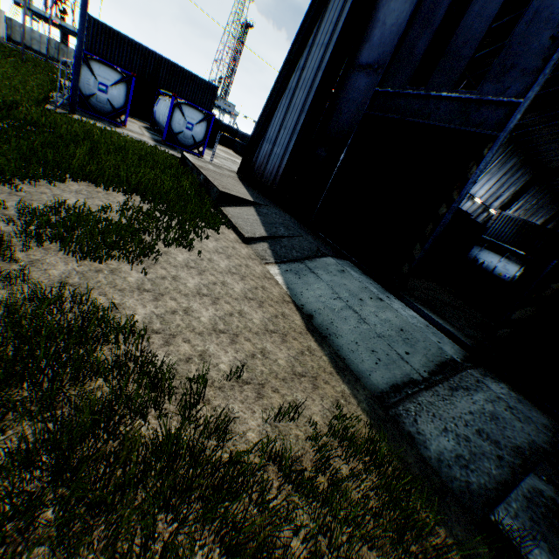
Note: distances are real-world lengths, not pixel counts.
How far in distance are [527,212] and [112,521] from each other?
4585 centimetres

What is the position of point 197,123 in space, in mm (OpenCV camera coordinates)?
(-5757, -10991, 19703)

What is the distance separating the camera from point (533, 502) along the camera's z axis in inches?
137

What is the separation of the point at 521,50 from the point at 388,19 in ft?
19.3

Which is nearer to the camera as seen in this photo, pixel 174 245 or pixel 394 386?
pixel 394 386

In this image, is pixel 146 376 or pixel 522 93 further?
pixel 522 93

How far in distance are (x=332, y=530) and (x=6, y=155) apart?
372 inches

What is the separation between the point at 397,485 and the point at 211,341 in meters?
2.86

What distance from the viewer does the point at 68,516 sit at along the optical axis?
1811 millimetres

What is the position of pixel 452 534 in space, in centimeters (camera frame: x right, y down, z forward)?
(190, 280, 306)

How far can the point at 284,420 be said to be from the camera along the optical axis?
345cm

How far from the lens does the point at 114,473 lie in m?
2.12

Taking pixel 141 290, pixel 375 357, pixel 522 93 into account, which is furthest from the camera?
pixel 522 93

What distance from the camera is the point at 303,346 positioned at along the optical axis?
504 cm

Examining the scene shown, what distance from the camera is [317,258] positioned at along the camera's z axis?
841 cm

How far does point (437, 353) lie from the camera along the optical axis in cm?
569

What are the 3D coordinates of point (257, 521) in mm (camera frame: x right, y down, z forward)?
(-160, 1738, 2012)

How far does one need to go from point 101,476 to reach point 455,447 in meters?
4.48

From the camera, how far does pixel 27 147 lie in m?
7.50

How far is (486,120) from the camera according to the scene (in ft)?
21.7

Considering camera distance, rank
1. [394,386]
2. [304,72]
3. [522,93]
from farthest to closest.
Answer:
[304,72] → [522,93] → [394,386]

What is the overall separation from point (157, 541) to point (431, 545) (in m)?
2.67

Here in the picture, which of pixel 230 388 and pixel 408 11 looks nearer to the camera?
pixel 230 388
